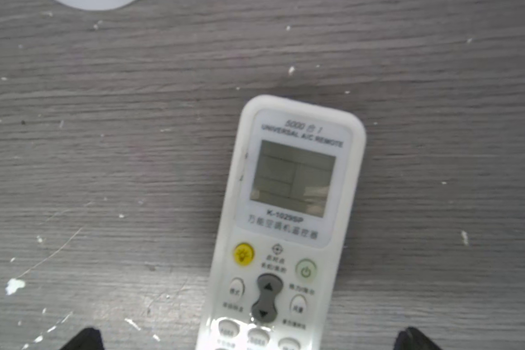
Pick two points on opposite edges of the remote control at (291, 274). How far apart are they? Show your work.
True span ~ 4.9 cm
Endpoints: (212, 258), (334, 284)
Span in the image = sqrt((334 - 212)**2 + (284 - 258)**2) = 125 px
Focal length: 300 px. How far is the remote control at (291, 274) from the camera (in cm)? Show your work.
Distance = focal length * true span / span in the image = 300 * 4.9 / 125 = 11.8 cm
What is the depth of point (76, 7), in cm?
14.4
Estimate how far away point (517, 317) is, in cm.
13.3
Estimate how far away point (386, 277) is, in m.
0.14
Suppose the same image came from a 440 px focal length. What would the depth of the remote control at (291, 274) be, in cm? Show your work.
Distance = focal length * true span / span in the image = 440 * 4.9 / 125 = 17.2 cm
